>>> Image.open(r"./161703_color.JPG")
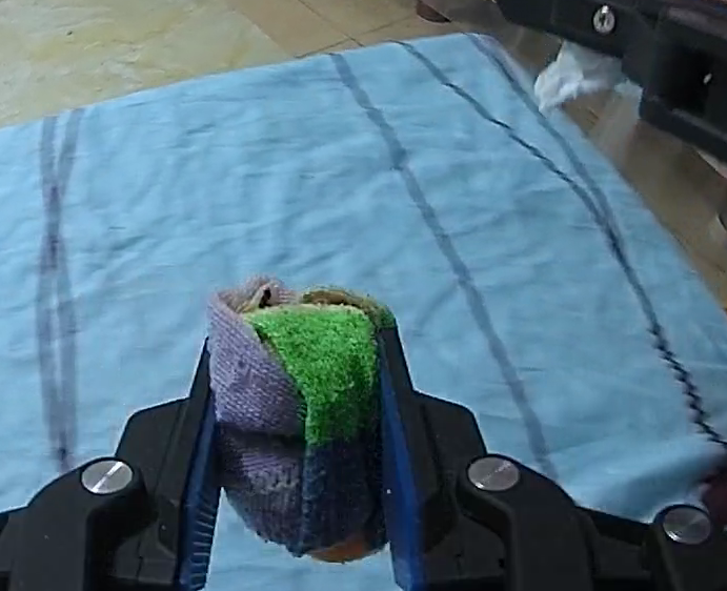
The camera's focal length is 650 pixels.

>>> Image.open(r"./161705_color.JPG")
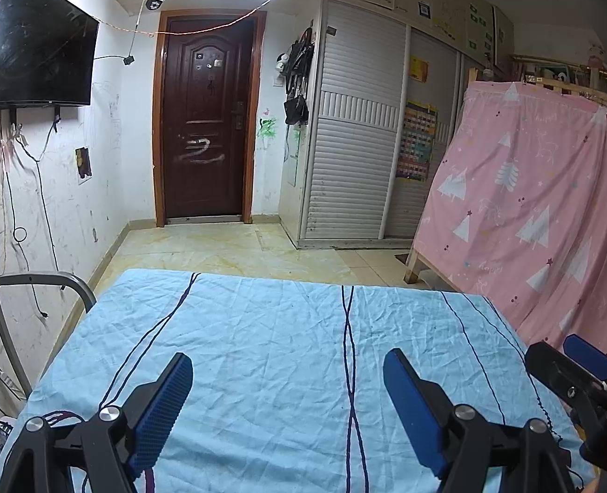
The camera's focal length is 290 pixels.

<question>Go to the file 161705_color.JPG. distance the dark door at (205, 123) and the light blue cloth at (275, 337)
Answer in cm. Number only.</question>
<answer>247.3</answer>
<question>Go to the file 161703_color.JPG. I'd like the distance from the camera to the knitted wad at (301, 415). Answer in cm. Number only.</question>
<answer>10.2</answer>
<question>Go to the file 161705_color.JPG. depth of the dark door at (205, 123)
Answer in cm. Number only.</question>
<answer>227.8</answer>
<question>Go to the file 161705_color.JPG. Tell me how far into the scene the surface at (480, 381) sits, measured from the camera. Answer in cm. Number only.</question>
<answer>24.6</answer>
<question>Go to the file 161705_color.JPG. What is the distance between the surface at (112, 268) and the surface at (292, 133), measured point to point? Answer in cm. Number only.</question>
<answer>170.1</answer>
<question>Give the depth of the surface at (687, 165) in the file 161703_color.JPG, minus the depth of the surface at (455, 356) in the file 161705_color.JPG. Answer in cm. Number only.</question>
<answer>97.7</answer>
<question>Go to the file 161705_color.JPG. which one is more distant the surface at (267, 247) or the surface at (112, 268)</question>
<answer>surface at (267, 247)</answer>
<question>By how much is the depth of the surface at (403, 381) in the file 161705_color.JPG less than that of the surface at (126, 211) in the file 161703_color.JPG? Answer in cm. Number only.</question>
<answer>17.8</answer>
